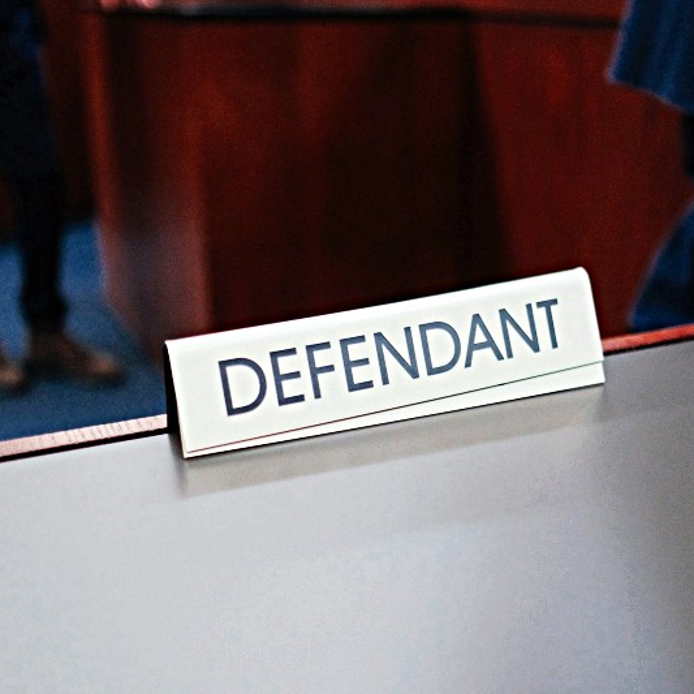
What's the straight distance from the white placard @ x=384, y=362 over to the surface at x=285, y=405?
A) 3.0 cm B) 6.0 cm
B)
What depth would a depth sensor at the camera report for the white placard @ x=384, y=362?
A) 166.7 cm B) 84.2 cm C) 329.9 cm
B)
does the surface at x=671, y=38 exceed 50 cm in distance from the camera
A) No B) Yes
B)
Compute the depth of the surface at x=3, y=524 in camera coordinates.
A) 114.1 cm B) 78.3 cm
B)
